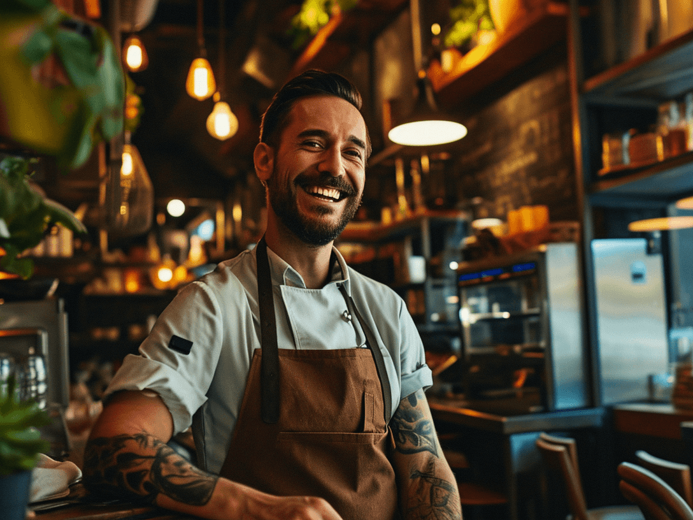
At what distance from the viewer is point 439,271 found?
4.57 meters

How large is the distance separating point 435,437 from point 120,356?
6.73 metres

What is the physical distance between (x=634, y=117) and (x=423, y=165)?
5.09ft

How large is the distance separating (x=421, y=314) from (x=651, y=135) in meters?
1.99

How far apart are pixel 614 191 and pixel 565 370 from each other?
0.91m

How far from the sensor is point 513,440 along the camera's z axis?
3.15 metres

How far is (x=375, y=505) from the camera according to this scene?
57.4 inches

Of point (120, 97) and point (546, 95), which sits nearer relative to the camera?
point (120, 97)

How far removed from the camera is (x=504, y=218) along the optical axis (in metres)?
4.49

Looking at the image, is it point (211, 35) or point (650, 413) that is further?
point (211, 35)

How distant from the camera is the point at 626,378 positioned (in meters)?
3.44

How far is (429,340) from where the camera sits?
4.52 meters

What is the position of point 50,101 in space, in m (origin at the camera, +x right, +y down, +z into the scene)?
(-0.18, -0.10, 0.43)

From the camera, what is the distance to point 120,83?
52 centimetres

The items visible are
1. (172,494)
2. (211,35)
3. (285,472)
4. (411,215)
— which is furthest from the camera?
(211,35)

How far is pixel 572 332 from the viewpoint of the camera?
3.39 meters

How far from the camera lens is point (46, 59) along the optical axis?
463mm

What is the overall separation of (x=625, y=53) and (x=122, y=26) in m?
2.49

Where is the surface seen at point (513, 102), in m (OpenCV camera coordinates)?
(1.04, -0.97, 4.30)

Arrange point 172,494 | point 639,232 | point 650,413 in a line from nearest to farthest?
point 172,494 → point 650,413 → point 639,232

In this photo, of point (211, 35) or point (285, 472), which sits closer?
point (285, 472)

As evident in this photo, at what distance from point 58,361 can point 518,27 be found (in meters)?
2.71

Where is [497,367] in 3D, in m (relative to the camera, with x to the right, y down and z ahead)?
(0.81, 0.57, 3.70)
